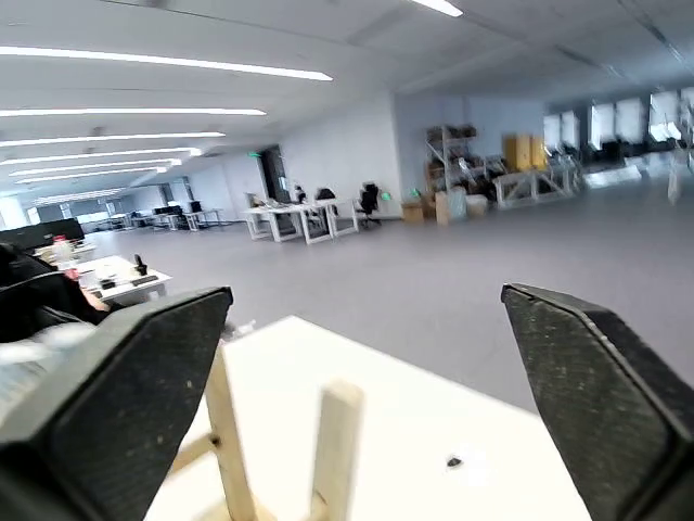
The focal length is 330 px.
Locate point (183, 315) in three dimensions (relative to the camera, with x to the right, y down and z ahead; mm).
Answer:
(-40, 9, 76)

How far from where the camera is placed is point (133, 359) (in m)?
0.061

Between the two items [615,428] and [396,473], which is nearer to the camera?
[615,428]

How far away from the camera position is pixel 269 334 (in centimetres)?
92.3

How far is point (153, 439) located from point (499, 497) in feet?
1.442

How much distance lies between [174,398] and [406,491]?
426 mm

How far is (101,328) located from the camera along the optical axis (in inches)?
2.58

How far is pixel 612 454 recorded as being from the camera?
2.30 inches

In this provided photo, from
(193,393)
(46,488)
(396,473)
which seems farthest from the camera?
(396,473)

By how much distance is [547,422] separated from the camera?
0.080 meters

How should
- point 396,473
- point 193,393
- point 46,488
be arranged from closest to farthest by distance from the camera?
point 46,488 < point 193,393 < point 396,473

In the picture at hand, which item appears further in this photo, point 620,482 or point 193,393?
point 193,393

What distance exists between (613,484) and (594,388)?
1.7 centimetres

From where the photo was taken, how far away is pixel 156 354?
6.6 cm

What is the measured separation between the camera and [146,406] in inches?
2.48

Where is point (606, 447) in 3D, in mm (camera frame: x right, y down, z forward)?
(45, 31, 60)

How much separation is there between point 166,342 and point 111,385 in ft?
0.049

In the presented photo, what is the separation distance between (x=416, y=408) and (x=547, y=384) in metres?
0.505

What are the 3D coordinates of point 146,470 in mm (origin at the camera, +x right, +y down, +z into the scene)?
(-40, 37, 62)

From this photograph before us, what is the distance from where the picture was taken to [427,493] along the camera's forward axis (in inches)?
15.89

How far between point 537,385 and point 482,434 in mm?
457

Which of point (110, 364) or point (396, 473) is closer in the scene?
point (110, 364)

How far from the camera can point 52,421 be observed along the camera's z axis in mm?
46
